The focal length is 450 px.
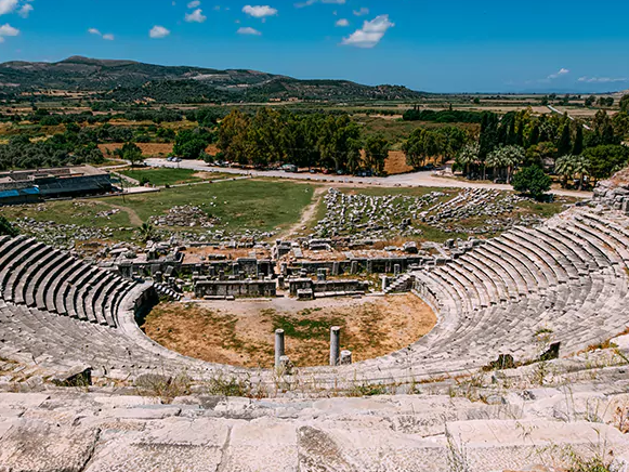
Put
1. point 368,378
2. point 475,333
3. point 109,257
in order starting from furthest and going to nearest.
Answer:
point 109,257 → point 475,333 → point 368,378

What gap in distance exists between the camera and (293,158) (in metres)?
75.0

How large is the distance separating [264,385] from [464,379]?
4.58 m

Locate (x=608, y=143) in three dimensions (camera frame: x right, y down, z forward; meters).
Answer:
(43.26, -13.61, 68.66)

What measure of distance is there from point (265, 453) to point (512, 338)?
41.8 feet

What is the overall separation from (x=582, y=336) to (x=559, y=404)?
749 centimetres

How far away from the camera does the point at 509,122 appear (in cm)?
7424

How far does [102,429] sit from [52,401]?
2.53m

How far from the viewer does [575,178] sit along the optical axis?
60.6 meters

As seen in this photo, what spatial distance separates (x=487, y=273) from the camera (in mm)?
22921

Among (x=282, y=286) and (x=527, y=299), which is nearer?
(x=527, y=299)

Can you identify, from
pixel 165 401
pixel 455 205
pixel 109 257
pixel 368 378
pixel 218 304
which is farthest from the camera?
pixel 455 205

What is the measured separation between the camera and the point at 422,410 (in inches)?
277

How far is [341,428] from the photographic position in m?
5.82

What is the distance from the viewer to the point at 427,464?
487cm

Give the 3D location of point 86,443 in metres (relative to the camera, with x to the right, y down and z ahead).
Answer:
(-2.67, 2.42, 5.07)

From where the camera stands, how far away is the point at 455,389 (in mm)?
8884

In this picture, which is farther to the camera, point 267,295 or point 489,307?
point 267,295

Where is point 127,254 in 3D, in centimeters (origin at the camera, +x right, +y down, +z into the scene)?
(-1168, 118, 2736)

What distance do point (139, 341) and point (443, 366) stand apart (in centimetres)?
1208

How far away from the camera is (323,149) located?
6980cm

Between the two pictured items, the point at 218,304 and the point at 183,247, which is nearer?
the point at 218,304

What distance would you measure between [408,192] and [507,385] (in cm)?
4742
